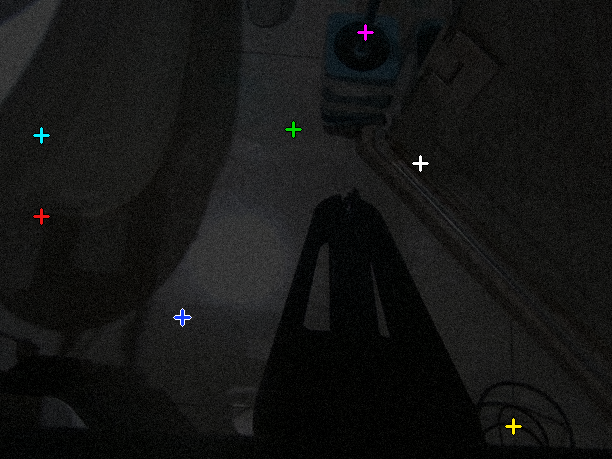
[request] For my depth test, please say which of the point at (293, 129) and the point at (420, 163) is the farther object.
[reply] The point at (293, 129).
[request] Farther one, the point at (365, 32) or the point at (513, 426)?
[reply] The point at (513, 426).
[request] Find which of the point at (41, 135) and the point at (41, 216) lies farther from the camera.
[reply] The point at (41, 216).
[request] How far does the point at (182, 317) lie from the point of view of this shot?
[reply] 64.2 centimetres.
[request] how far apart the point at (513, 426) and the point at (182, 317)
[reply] 53.1 centimetres.
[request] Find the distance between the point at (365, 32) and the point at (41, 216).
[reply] 55.7 centimetres.
